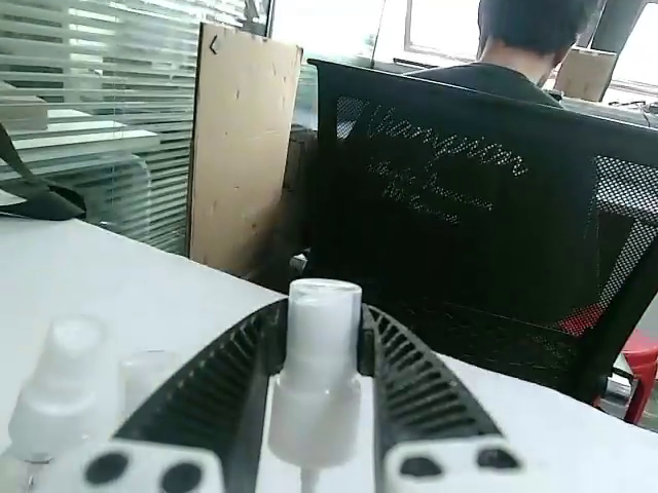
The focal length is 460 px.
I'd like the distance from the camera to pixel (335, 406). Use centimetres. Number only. 13.4
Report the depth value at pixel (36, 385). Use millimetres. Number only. 145
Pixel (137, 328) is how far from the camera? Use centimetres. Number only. 42.5
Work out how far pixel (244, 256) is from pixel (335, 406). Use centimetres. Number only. 135.4
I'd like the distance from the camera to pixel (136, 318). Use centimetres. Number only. 43.6
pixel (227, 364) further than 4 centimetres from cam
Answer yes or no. Yes
